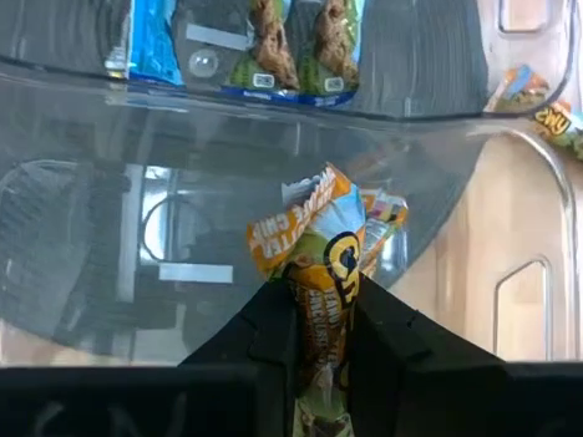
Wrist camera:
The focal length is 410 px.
Does the brownish-gold granola bar seen at (320,248) or the spot at (76,26) sit farther from the camera?
The spot at (76,26) sits farther back.
what is distance between the brownish-gold granola bar seen at (320,248) and the spot at (360,309)
Roughly 15mm.
Which is the more distant of the spot at (497,240) and the spot at (135,183)?
The spot at (497,240), by depth.
From where this photo was taken, how far away is the spot at (573,196)?
It's roughly 272mm from the lens.
Need the closer of the spot at (360,309) and the spot at (36,397) to the camera.
The spot at (36,397) is nearer the lens.
what depth is the spot at (349,16) at
It's 219mm away.
So how far is the spot at (135,183) from the spot at (349,16)?
I'd say 147mm.
